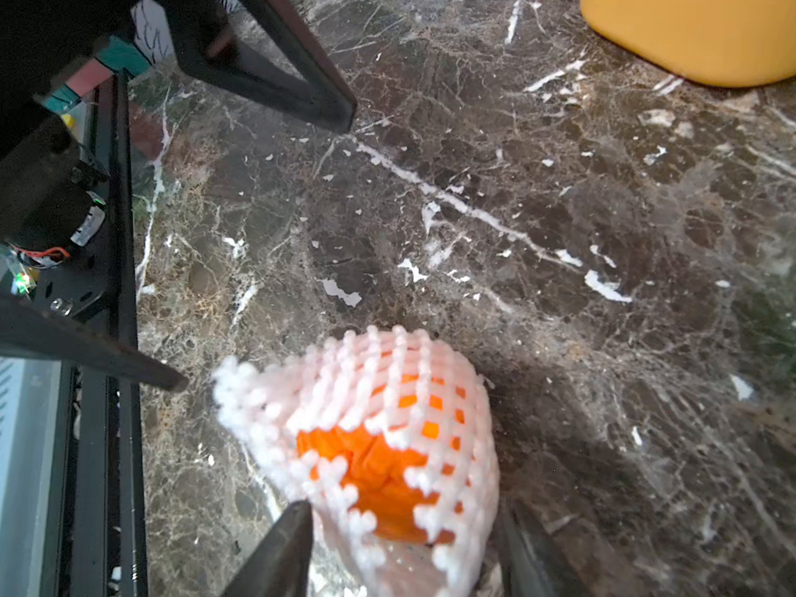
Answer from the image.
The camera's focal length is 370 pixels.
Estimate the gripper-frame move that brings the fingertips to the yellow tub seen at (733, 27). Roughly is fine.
6in right, 5in up and 5in forward
